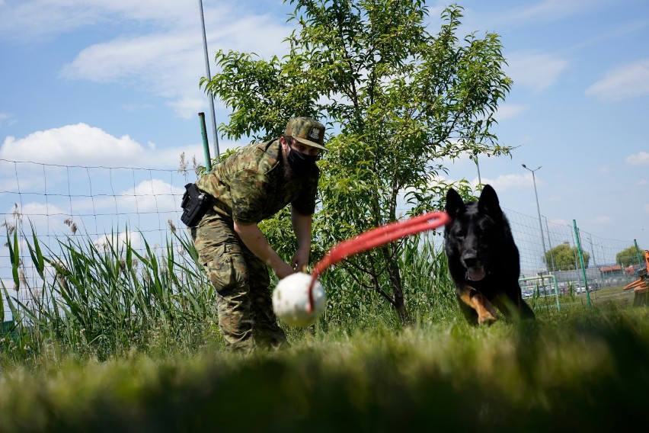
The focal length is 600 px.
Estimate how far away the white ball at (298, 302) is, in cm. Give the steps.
Edges: (299, 272), (299, 329)
True size ≈ 29.2 cm
Size in pixels = 329 − 272 = 57 px
Distance = focal length × true size ÷ size in pixels = 600 × 29.2 ÷ 57 = 307.4 cm
